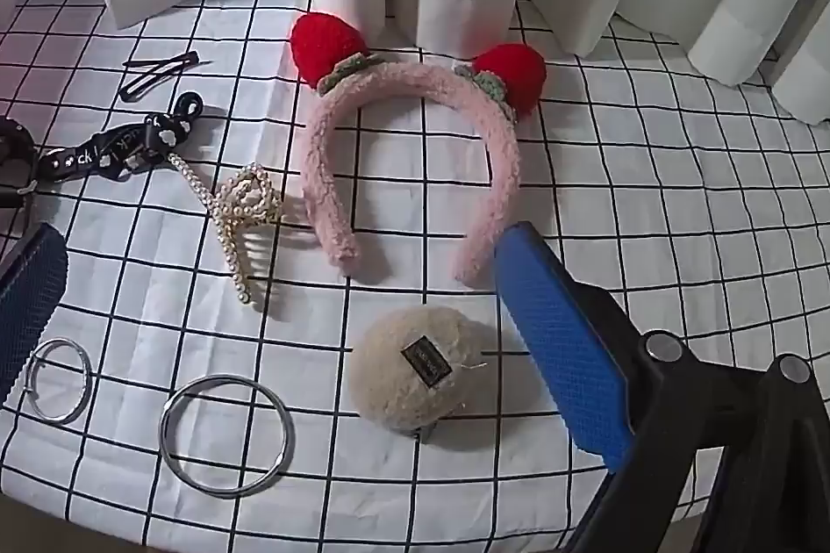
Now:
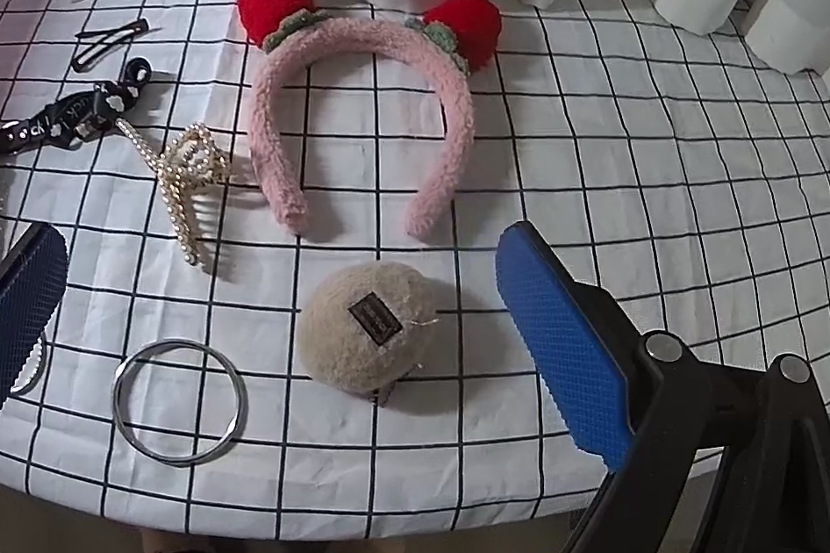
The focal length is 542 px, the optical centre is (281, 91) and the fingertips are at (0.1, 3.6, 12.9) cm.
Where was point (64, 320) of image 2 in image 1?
[111, 352]
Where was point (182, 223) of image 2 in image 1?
[236, 261]
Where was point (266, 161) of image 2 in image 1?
[320, 203]
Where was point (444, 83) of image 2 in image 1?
[492, 131]
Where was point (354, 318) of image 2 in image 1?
[406, 360]
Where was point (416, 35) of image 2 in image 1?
[466, 82]
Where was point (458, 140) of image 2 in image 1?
[505, 188]
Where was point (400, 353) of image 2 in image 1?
[448, 394]
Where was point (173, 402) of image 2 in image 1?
[220, 436]
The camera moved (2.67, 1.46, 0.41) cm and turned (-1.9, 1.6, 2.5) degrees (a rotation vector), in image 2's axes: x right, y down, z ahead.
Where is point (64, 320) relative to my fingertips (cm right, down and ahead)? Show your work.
In image 1: (111, 352)
Lens distortion: too large to triangulate
Depth by eye ≈ 28.5 cm
Right of the camera ≈ -13.0 cm
Down from the camera ≈ 13.8 cm
Offset = (right, down, depth) - fingertips = (-13.0, 13.8, 28.5) - (0.1, 3.6, 12.9) = (-13.1, 10.2, 15.6) cm
Would the fingertips close on that exact spot? no
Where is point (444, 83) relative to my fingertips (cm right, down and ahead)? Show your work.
In image 1: (492, 131)
Lens distortion: too large to triangulate
Depth by eye ≈ 34.6 cm
Right of the camera ≈ 10.8 cm
Down from the camera ≈ -0.5 cm
Offset = (right, down, depth) - fingertips = (10.8, -0.5, 34.6) - (0.1, 3.6, 12.9) = (10.7, -4.1, 21.7) cm
Would the fingertips close on that exact spot? no
